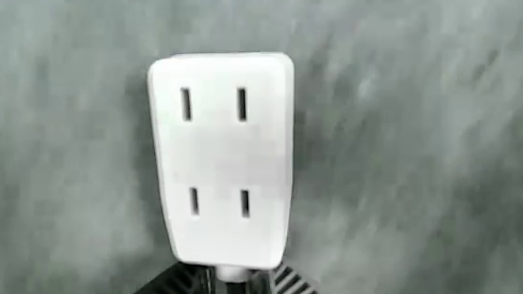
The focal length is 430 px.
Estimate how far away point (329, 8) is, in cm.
9.8
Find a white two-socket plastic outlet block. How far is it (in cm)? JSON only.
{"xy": [221, 106], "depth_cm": 9.4}
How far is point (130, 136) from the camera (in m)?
0.114
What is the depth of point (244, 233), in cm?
10.6
